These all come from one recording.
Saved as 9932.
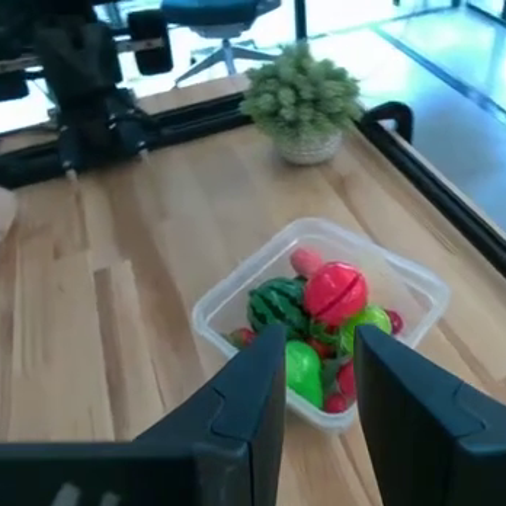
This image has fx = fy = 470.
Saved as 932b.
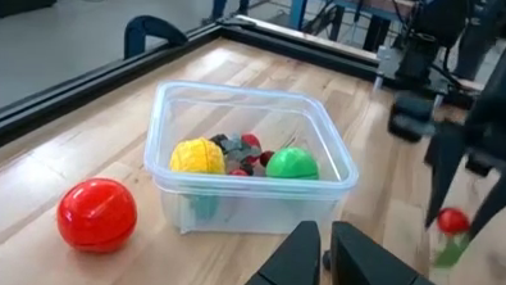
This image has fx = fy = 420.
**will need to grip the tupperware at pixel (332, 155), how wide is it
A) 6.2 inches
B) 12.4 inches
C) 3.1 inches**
A

